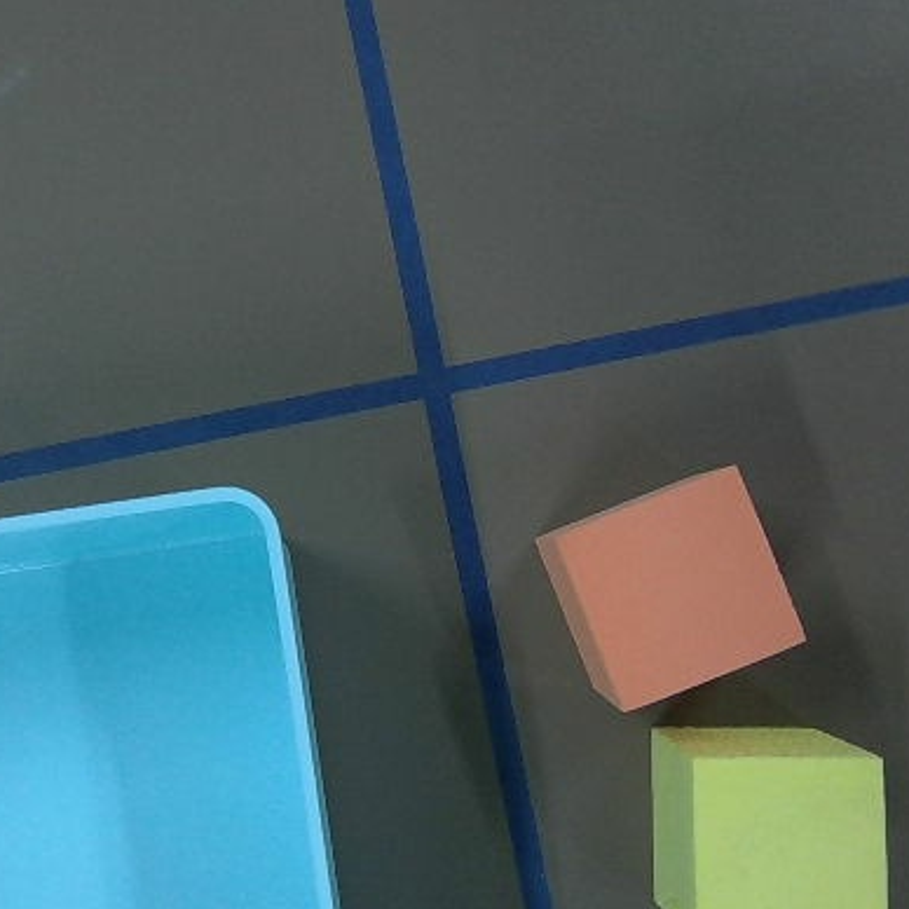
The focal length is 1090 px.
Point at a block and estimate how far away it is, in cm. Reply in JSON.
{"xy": [771, 870], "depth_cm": 34.7}
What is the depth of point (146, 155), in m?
0.418
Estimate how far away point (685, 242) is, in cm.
41.2
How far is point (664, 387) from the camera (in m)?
0.411
